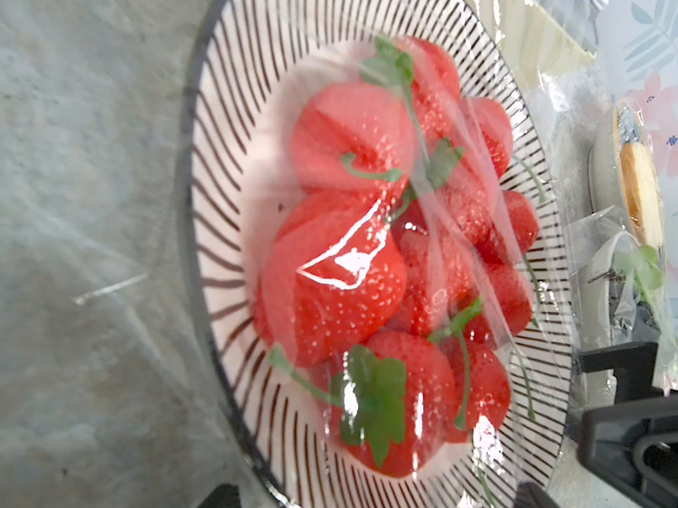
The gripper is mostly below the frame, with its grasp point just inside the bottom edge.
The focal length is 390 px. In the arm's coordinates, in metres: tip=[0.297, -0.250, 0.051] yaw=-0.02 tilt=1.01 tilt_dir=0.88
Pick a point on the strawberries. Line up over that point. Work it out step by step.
Strawberries: pixel (338, 294)
Going straight down, the gripper lands at: (348, 488)
Gap right in the picture: about -0.013 m
Gap up in the picture: about 0.046 m
Picture right, in the arm's axes = (cos(yaw), sin(yaw)) = (cos(-0.02), sin(-0.02)) = (1.000, -0.020)
Picture up, in the arm's axes = (-sin(yaw), cos(yaw)) = (0.020, 1.000)
Move = gap right * picture right + gap up * picture up = -0.013 * (1.000, -0.020) + 0.046 * (0.020, 1.000) = (-0.012, 0.046) m
Target = tip + move = (0.297, -0.250) + (-0.012, 0.046) = (0.285, -0.204) m
Length of the move = sqrt((-0.012)^2 + 0.046^2) = 0.048 m
Already lined up (within 0.02 m)? 0.048 >= 0.02, so no
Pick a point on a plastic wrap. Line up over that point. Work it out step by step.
Plastic wrap: pixel (433, 257)
Going straight down, the gripper lands at: (348, 488)
Gap right in the picture: about 0.017 m
Gap up in the picture: about 0.059 m
Picture right, in the arm's axes = (cos(yaw), sin(yaw)) = (cos(-0.02), sin(-0.02)) = (1.000, -0.020)
Picture up, in the arm's axes = (-sin(yaw), cos(yaw)) = (0.020, 1.000)
Move = gap right * picture right + gap up * picture up = 0.017 * (1.000, -0.020) + 0.059 * (0.020, 1.000) = (0.018, 0.059) m
Target = tip + move = (0.297, -0.250) + (0.018, 0.059) = (0.315, -0.191) m
Length of the move = sqrt(0.018^2 + 0.059^2) = 0.062 m
Already lined up (within 0.02 m)? 0.062 >= 0.02, so no
